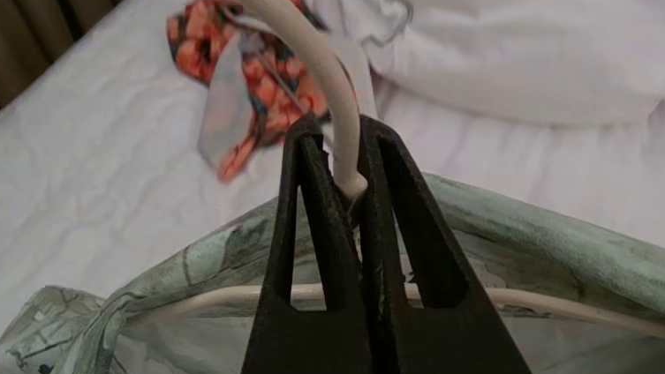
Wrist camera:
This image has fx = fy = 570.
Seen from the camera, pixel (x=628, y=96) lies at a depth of 79 centimetres.
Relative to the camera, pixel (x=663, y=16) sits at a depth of 74 centimetres.
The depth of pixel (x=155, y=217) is 80 centimetres.
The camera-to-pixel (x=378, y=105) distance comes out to 91 centimetres.
